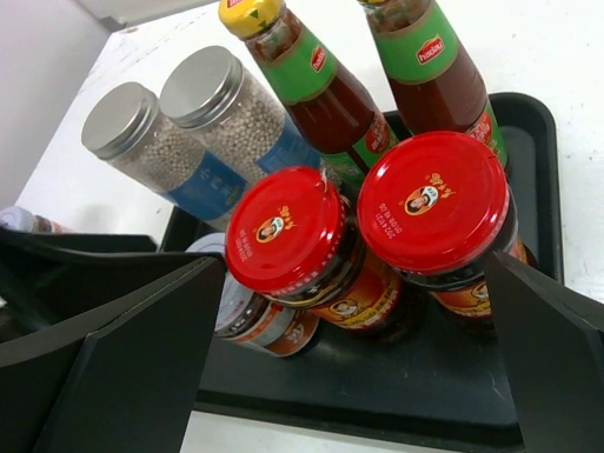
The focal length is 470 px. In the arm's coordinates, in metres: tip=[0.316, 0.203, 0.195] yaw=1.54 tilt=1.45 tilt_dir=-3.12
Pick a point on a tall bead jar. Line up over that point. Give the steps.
Tall bead jar: at (126, 131)
Spot straight below the gripper: (482, 374)
Offset right in the picture ≈ -0.175 m
Offset up in the picture ≈ 0.139 m
Picture right, in the arm's axes = (cos(yaw), sin(yaw)) = (cos(1.54), sin(1.54)) = (0.031, 1.000)
Picture up, in the arm's axes = (-sin(yaw), cos(yaw)) = (-1.000, 0.031)
Move = offset right × picture right + offset up × picture up = -0.175 × (0.031, 1.000) + 0.139 × (-1.000, 0.031) = (-0.144, -0.171) m
Goal = tip + move = (0.316, 0.203) + (-0.144, -0.171) = (0.172, 0.032) m
Length of the move = √((-0.144)² + (-0.171)²) = 0.224 m
Lined up already (within 0.02 m)? 0.224 ≥ 0.02, so no
